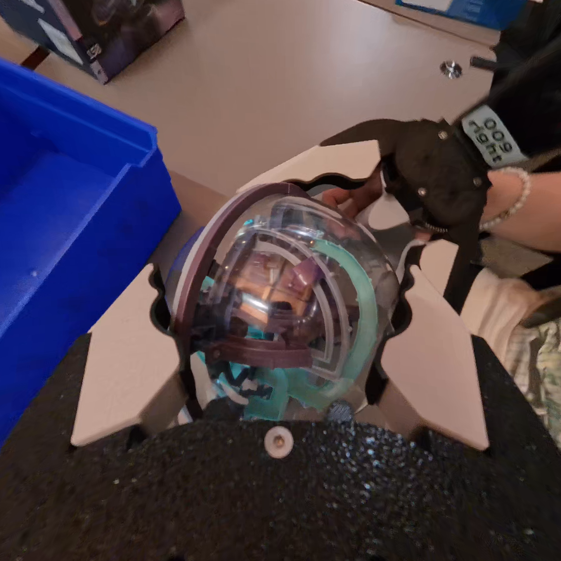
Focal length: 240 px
Please compute the straight-line distance between point (204, 323) and point (306, 405). Measure in cm. Digits only.
=> 6.3
what is distance of point (471, 330) to the camera
Measure in cm. Digits only.
=> 31.9
What's the range from the camera to point (536, 249), in cm? Digits only.
=> 29.9
Give me the depth of point (306, 405). Measure in cm. Digits only.
=> 11.5
What's the distance between point (471, 330) and point (553, 167), in cm? Digits only.
=> 49.4
Distance of point (532, 145) from the lens, in cm? Digits only.
=> 12.7
